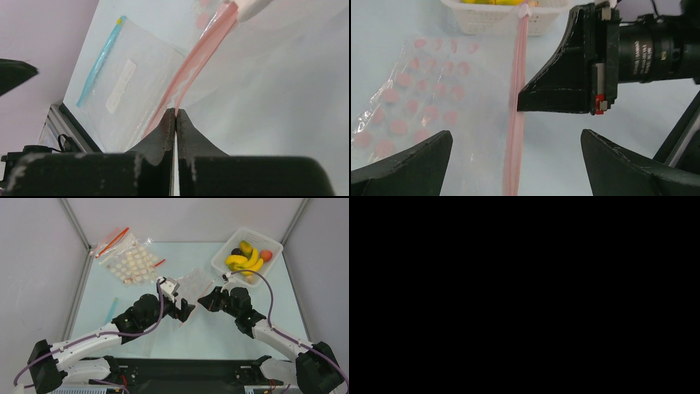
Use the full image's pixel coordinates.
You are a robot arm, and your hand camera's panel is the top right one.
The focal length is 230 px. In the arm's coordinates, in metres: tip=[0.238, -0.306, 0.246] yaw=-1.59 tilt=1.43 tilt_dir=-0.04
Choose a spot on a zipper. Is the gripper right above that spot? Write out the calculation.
Zipper: pixel (515, 131)
Going straight down, the gripper lands at: (492, 195)
Error right in the picture ≈ 0.014 m
Error up in the picture ≈ 0.045 m
Picture right, in the arm's axes = (cos(yaw), sin(yaw)) = (cos(-1.59), sin(-1.59)) = (-0.019, -1.000)
Picture up, in the arm's axes = (-sin(yaw), cos(yaw)) = (1.000, -0.019)
Move = error right × picture right + error up × picture up = 0.014 × (-0.019, -1.000) + 0.045 × (1.000, -0.019) = (0.045, -0.015) m
New position = tip + move = (0.238, -0.306) + (0.045, -0.015) = (0.283, -0.321) m
Length of the move = √(0.045² + (-0.015)²) = 0.047 m
Lined up (within 0.02 m)? 0.047 ≥ 0.02, so no
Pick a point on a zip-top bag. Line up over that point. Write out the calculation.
Zip-top bag: pixel (424, 90)
Going straight down, the gripper lands at: (492, 195)
Error right in the picture ≈ -0.134 m
Error up in the picture ≈ 0.177 m
Picture right, in the arm's axes = (cos(yaw), sin(yaw)) = (cos(-1.59), sin(-1.59)) = (-0.019, -1.000)
Picture up, in the arm's axes = (-sin(yaw), cos(yaw)) = (1.000, -0.019)
Move = error right × picture right + error up × picture up = -0.134 × (-0.019, -1.000) + 0.177 × (1.000, -0.019) = (0.180, 0.131) m
New position = tip + move = (0.238, -0.306) + (0.180, 0.131) = (0.418, -0.175) m
Length of the move = √(0.180² + 0.131²) = 0.223 m
Lined up before the move (within 0.02 m)? 0.223 ≥ 0.02, so no
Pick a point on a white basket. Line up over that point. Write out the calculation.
White basket: pixel (487, 22)
Going straight down, the gripper lands at: (492, 195)
Error right in the picture ≈ -0.031 m
Error up in the picture ≈ 0.323 m
Picture right, in the arm's axes = (cos(yaw), sin(yaw)) = (cos(-1.59), sin(-1.59)) = (-0.019, -1.000)
Picture up, in the arm's axes = (-sin(yaw), cos(yaw)) = (1.000, -0.019)
Move = error right × picture right + error up × picture up = -0.031 × (-0.019, -1.000) + 0.323 × (1.000, -0.019) = (0.324, 0.025) m
New position = tip + move = (0.238, -0.306) + (0.324, 0.025) = (0.562, -0.281) m
Length of the move = √(0.324² + 0.025²) = 0.325 m
Lined up before the move (within 0.02 m)? 0.325 ≥ 0.02, so no
